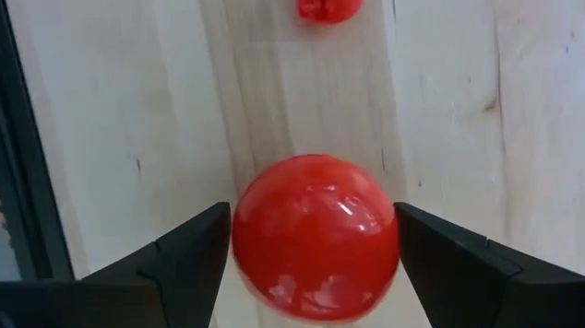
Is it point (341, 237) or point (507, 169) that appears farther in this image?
point (507, 169)

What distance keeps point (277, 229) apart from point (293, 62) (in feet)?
0.215

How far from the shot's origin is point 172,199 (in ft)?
0.387

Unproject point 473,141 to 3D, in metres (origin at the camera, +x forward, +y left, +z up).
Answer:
(0.120, -0.073, 0.009)

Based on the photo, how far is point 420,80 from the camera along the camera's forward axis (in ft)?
0.383

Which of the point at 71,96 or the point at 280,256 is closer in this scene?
the point at 280,256

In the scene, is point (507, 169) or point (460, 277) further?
point (507, 169)

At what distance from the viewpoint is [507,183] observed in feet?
0.403

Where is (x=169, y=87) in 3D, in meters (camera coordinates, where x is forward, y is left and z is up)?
(0.113, 0.047, 0.029)

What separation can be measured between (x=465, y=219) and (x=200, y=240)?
0.106 metres

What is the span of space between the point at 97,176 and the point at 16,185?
0.031 metres

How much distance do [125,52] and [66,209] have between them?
0.066 m

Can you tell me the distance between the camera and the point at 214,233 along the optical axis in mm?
87

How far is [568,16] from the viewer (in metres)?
0.117

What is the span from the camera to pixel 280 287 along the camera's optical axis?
3.26 inches

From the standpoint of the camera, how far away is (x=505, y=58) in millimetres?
117

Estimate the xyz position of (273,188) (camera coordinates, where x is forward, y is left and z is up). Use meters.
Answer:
(0.085, 0.005, -0.007)

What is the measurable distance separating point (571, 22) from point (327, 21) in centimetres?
9.7

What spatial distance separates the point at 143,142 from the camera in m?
0.115

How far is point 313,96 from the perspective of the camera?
116 mm

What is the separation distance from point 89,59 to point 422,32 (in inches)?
4.97
